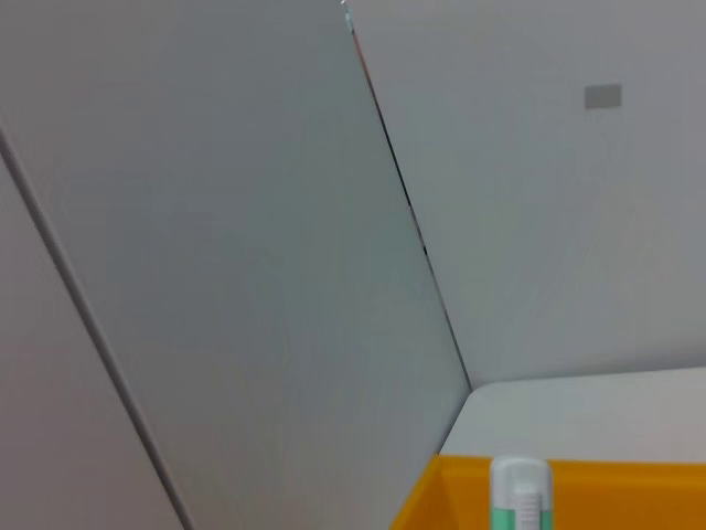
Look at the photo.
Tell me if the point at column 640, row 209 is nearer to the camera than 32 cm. no
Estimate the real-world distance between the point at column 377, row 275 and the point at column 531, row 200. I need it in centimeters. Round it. approximately 17 cm
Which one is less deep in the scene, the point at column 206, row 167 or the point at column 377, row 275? the point at column 206, row 167
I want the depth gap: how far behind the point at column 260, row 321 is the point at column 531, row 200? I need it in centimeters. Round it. approximately 20 cm
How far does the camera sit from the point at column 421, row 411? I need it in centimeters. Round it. approximately 64 cm
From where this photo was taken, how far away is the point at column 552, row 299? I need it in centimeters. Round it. approximately 69 cm
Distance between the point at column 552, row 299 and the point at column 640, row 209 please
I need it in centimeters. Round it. approximately 12 cm
